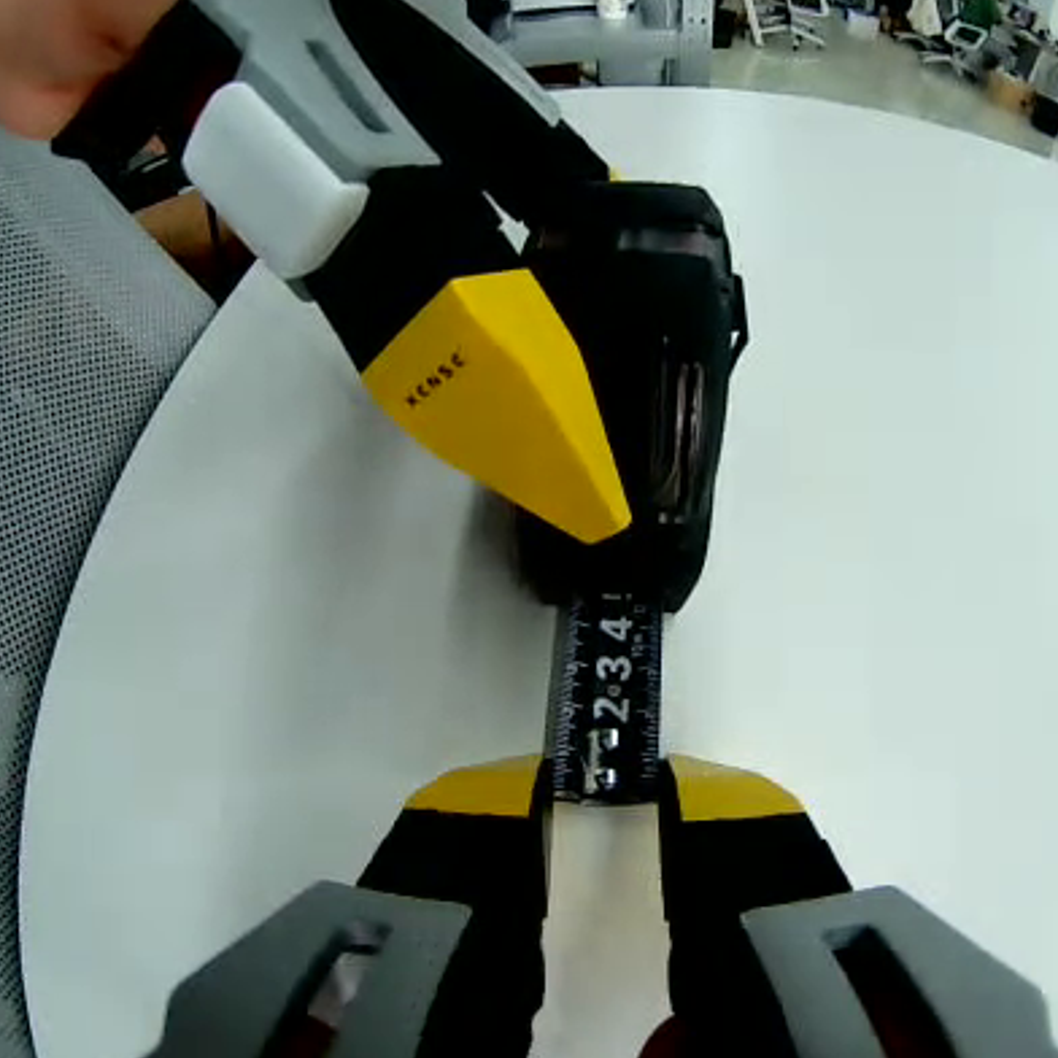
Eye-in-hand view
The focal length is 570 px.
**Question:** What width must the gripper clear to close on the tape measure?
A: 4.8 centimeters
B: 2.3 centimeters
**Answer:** B: 2.3 centimeters

